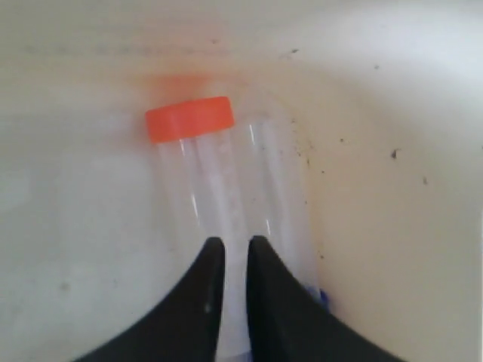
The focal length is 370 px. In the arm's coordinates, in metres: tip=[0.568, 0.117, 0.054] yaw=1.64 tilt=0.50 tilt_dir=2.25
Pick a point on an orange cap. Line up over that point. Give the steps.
Orange cap: pixel (192, 118)
Where the gripper would land: (189, 227)
Gap right in the image ≈ -0.009 m
Gap up in the image ≈ 0.047 m
Image right, in the arm's axes = (cos(yaw), sin(yaw)) = (cos(1.64), sin(1.64)) = (-0.069, 0.998)
Image up, in the arm's axes = (-sin(yaw), cos(yaw)) = (-0.998, -0.069)
Move = gap right × image right + gap up × image up = -0.009 × (-0.069, 0.998) + 0.047 × (-0.998, -0.069) = (-0.046, -0.012) m
Target = tip + move = (0.568, 0.117) + (-0.046, -0.012) = (0.522, 0.105) m
Distance to move = √((-0.046)² + (-0.012)²) = 0.048 m
Lined up to begin with (within 0.02 m)? 0.048 ≥ 0.02, so no
